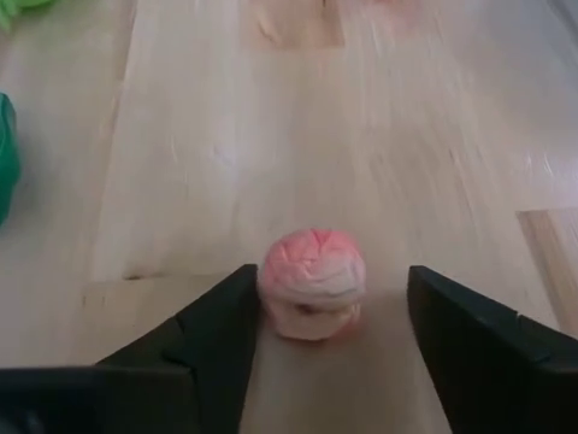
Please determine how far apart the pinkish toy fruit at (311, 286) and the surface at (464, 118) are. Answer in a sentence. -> distance from the pinkish toy fruit at (311, 286) to the surface at (464, 118) is roughly 9.7 cm
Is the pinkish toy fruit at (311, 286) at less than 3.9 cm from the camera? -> No
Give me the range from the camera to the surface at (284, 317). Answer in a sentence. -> The range from the camera to the surface at (284, 317) is 9.1 cm.
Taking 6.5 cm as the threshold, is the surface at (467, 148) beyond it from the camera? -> Yes
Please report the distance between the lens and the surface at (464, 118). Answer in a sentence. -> In this image, the depth of the surface at (464, 118) is roughly 14.1 cm.
